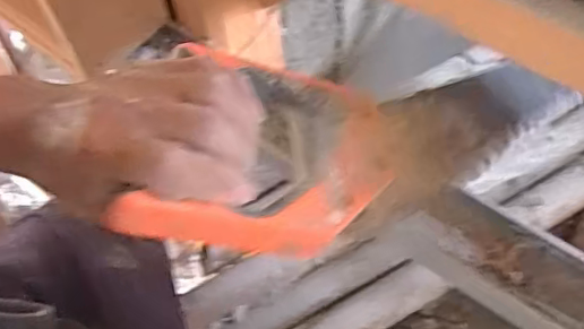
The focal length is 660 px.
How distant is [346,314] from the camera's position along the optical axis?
77.9 centimetres

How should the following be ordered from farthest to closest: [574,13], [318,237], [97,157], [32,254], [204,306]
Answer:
1. [204,306]
2. [32,254]
3. [574,13]
4. [318,237]
5. [97,157]

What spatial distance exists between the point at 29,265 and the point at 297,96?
396 mm

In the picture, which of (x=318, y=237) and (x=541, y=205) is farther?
(x=541, y=205)

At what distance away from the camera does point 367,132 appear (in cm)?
36.6

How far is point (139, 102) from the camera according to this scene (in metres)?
0.284

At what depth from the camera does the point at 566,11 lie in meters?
0.384

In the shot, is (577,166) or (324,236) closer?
(324,236)

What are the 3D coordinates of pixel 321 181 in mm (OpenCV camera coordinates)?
(15, 8, 321)

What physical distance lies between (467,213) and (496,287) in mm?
86

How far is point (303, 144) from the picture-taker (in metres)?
0.339

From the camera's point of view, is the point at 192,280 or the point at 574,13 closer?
the point at 574,13

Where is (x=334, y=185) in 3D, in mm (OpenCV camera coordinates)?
(21, 11, 324)

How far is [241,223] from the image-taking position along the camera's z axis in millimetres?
284

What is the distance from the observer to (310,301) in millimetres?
799

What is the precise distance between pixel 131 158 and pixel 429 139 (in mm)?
208

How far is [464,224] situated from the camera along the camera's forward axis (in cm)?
58.6

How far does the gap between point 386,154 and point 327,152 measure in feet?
0.141

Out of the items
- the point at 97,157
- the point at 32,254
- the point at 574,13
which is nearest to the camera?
the point at 97,157

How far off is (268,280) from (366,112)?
1.534 ft

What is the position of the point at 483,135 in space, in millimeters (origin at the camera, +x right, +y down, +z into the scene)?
(130, -20, 448)

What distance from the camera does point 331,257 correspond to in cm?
81.2

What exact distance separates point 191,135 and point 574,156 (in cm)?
72.2
